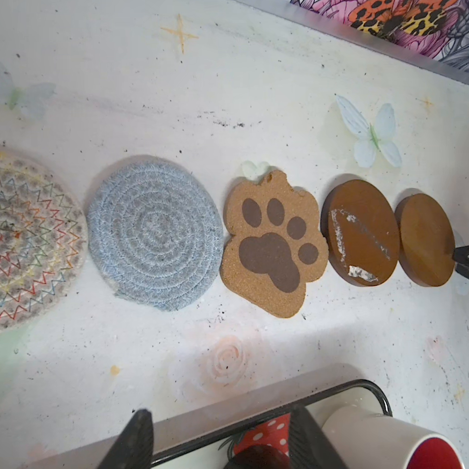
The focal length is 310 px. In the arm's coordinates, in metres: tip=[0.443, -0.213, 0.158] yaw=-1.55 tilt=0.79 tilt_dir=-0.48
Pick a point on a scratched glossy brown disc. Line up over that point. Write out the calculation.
Scratched glossy brown disc: at (359, 234)
Spot straight below the gripper: (130, 370)
Error right in the picture ≈ 0.227 m
Error up in the picture ≈ 0.113 m
Picture right, in the arm's axes = (cos(yaw), sin(yaw)) = (cos(-1.55), sin(-1.55)) = (0.021, -1.000)
Picture up, in the arm's axes = (-sin(yaw), cos(yaw)) = (1.000, 0.021)
Move = error right * picture right + error up * picture up = 0.227 * (0.021, -1.000) + 0.113 * (1.000, 0.021) = (0.118, -0.225) m
New position = tip + move = (0.443, -0.213) + (0.118, -0.225) = (0.561, -0.438) m
Distance to move = sqrt(0.118^2 + (-0.225)^2) = 0.254 m
Already lined up (within 0.02 m)? 0.254 >= 0.02, so no
